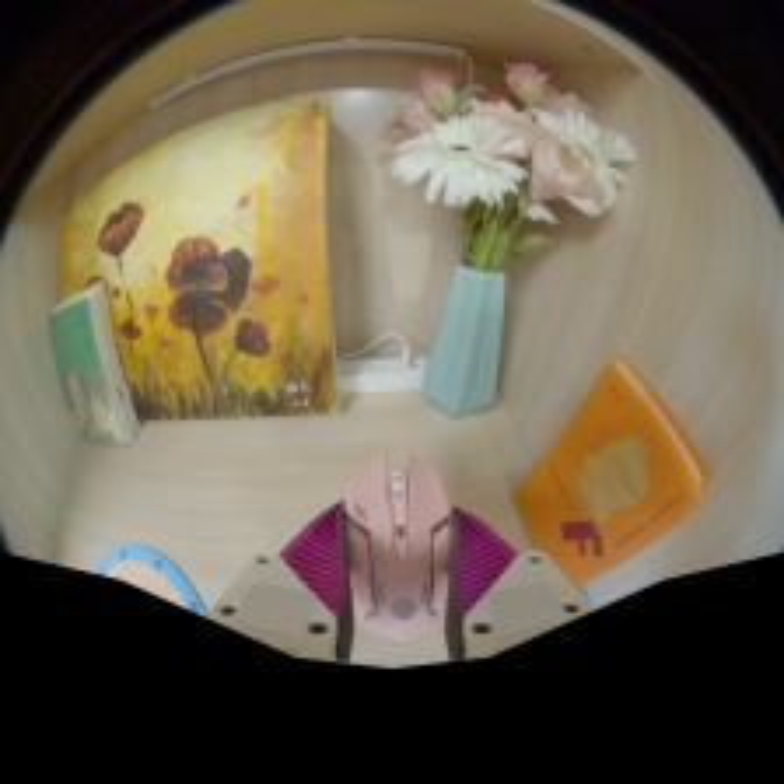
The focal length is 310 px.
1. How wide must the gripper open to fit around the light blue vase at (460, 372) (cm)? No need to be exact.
7 cm
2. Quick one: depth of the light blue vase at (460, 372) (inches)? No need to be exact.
13 in
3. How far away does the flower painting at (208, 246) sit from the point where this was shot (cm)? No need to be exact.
26 cm
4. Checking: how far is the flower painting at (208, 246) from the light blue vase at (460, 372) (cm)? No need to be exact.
32 cm
